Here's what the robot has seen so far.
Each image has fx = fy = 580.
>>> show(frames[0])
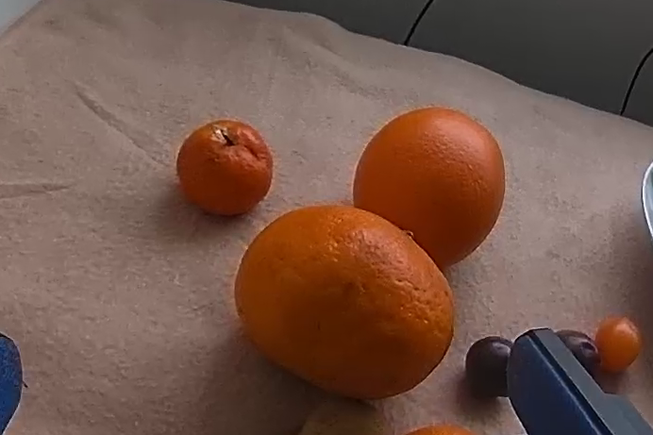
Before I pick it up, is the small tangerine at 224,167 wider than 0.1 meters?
No
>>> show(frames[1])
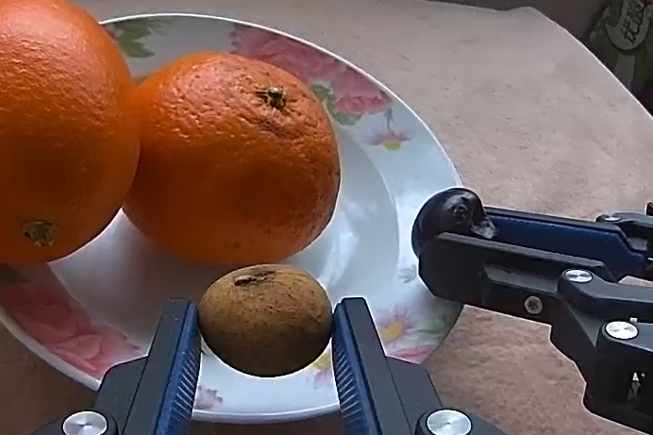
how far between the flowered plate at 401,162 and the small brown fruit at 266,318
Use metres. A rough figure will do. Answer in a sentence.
The distance of the flowered plate at 401,162 from the small brown fruit at 266,318 is about 0.13 meters.
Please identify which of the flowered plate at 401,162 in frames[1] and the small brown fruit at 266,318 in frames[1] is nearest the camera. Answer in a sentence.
The nearer to the camera, of the flowered plate at 401,162 in frames[1] and the small brown fruit at 266,318 in frames[1], is the small brown fruit.
